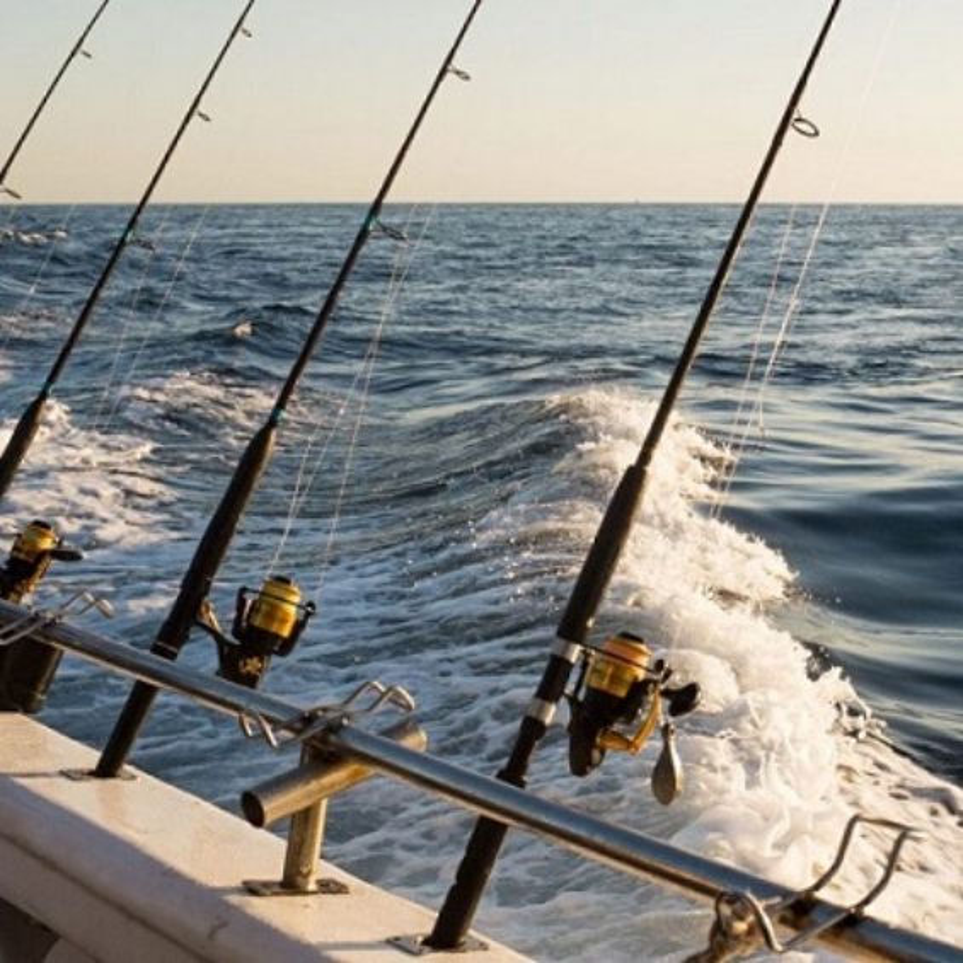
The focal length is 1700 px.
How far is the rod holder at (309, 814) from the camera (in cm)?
204.7
